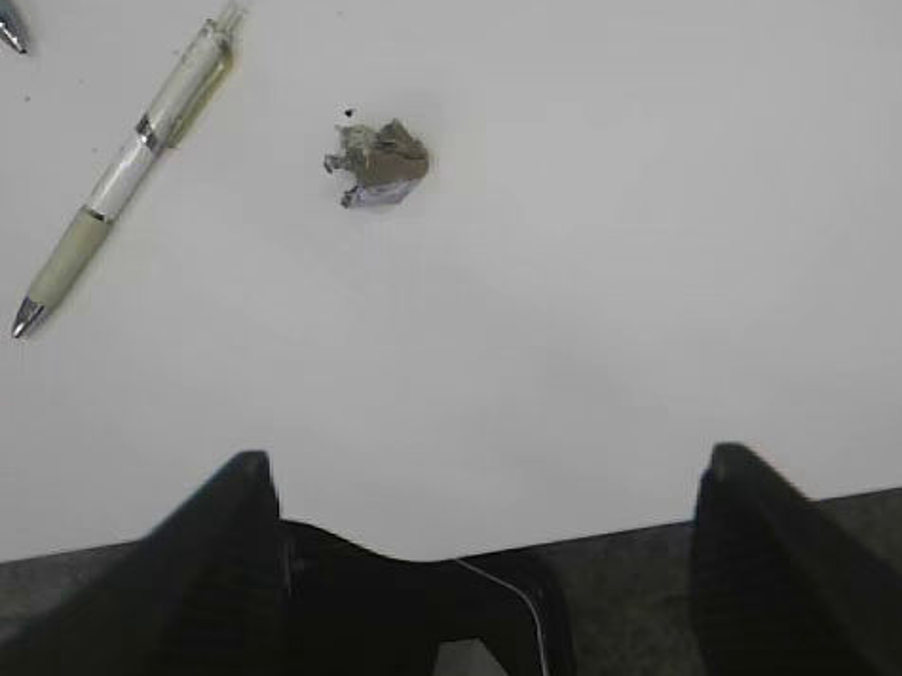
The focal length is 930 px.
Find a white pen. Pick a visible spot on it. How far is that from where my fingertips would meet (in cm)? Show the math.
Where the fingertips would meet: pixel (481, 474), depth ≈ 12.1 cm
White pen: pixel (206, 63), depth ≈ 35.7 cm
Forward = object depth - fingertip depth = 35.7 - 12.1 = 23.6 cm
Right of the fingertips ≈ -10.7 cm
Down from the fingertips ≈ -10.8 cm
Straight-line distance = sqrt(forward^2 + right^2 + down^2) = sqrt(23.6^2 + (-10.7)^2 + (-10.8)^2) = 28.1 cm
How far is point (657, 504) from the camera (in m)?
0.343
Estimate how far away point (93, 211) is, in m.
0.354
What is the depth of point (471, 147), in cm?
35.7
